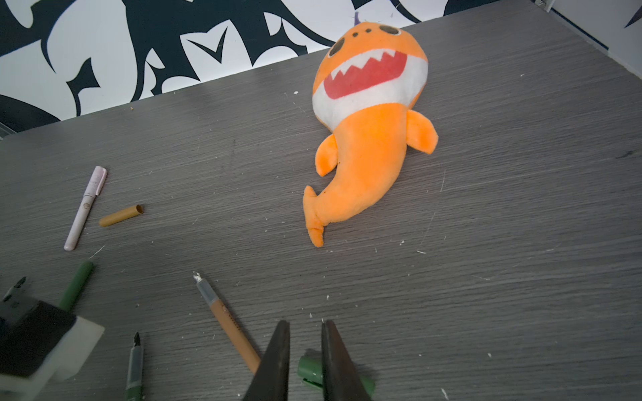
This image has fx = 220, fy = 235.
Prompt: vertical distance from gripper axis to the green cap (end-effector frame)? Give it in centimeters. A rough figure will do. Use signs: + is up.
Response: -10

Prompt: does the gripper need to shift left to line up with the pink pen
Response: Yes.

Prompt: How much farther forward along the gripper's pointing direction is the green cap than the fingertips? Give it in centimeters. A rough figure will do.
Response: 4

